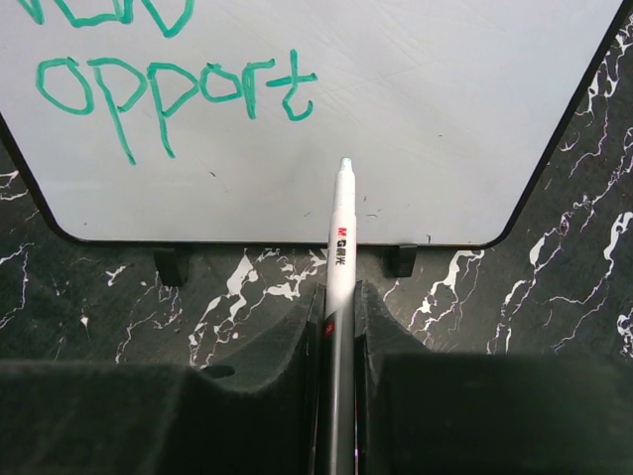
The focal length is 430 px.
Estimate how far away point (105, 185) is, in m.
0.241
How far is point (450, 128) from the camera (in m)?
0.233
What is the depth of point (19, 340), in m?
0.275
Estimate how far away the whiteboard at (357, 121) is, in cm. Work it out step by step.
Physical size ≈ 28.4 cm
Edge pixels: (4, 121), (559, 121)
Size in pixels = 559 - 4 = 555 px
Distance = focal length * physical size / size in pixels = 430 * 28.4 / 555 = 22.0 cm
